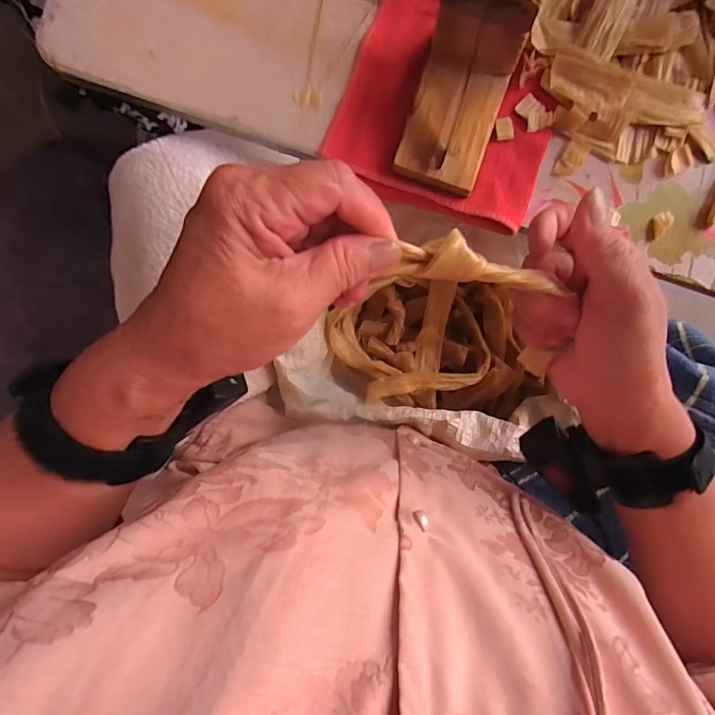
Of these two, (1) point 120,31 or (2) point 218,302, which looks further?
(1) point 120,31

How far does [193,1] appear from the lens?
1.141 feet

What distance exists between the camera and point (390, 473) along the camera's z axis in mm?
245

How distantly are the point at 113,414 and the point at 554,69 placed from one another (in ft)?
1.179

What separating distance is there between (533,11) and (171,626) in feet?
1.163

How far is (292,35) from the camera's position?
0.340 metres

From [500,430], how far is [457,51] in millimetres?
297

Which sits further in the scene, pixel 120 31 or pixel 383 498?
pixel 120 31

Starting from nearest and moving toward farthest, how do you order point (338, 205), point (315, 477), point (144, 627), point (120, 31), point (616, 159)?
point (144, 627) < point (338, 205) < point (315, 477) < point (616, 159) < point (120, 31)

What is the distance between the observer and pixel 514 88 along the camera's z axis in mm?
321

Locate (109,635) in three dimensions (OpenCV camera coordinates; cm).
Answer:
(-7.6, 8.8, 14.2)

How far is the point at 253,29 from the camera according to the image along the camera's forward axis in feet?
1.124

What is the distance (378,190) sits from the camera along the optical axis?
330 millimetres

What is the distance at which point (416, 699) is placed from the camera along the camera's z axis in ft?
0.453

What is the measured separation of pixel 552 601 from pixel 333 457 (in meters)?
0.136

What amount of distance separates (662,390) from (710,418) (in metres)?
0.166

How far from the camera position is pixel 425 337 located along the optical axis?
455 millimetres

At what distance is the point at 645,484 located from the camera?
22.9cm

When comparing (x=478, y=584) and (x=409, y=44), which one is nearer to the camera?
(x=478, y=584)

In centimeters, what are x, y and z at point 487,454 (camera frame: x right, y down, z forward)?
(12.3, 9.1, 38.4)

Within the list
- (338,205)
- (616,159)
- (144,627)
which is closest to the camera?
(144,627)

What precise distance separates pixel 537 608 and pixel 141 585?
16.4 cm

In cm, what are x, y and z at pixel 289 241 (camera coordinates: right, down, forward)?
(-2.6, -4.7, 18.3)
